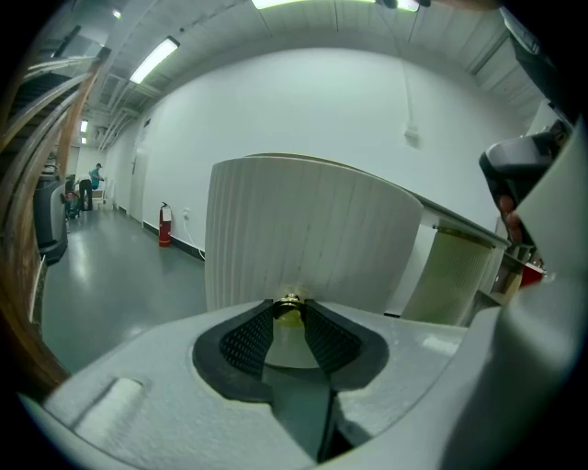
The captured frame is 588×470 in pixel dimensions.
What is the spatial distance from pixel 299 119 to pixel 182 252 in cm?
169.1

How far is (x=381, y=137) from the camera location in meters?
0.710

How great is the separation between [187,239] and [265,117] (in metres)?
1.390

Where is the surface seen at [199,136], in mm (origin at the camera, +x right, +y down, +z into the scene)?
(-951, -997, 1069)

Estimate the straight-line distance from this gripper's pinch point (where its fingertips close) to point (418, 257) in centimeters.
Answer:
108.4

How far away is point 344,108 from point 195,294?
170.7 centimetres

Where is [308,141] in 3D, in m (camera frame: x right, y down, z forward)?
(0.098, -0.634, 0.841)

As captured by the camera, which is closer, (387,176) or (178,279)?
(387,176)

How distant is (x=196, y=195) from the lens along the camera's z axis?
1.156 metres

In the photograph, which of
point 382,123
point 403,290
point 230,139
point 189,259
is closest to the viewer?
point 382,123

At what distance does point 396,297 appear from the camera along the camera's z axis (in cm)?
84.0

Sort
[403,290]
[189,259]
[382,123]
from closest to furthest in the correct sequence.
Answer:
[382,123] → [403,290] → [189,259]

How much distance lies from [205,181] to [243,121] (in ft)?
2.052

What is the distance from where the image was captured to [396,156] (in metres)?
0.708

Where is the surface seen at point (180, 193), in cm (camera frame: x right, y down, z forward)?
(-122.0, -44.5, 121.8)

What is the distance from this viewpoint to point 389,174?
2.439ft

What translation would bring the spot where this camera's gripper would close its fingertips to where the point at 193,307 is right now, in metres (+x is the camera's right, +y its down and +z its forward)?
(-0.683, 0.437, 0.640)

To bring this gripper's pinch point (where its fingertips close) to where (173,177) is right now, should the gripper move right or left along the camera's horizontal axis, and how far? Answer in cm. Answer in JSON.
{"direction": "left", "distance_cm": 139.2}

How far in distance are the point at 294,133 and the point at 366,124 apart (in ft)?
1.634

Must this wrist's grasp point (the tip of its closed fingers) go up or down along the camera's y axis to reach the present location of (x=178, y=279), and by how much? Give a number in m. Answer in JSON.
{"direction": "down", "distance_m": 0.319}

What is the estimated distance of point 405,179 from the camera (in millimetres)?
718

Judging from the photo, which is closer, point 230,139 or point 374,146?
point 374,146

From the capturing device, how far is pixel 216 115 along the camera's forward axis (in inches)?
39.08

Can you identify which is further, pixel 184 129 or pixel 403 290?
pixel 184 129

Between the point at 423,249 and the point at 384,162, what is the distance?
64.6 cm

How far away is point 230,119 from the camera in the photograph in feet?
3.163

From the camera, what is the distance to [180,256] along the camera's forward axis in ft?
3.951
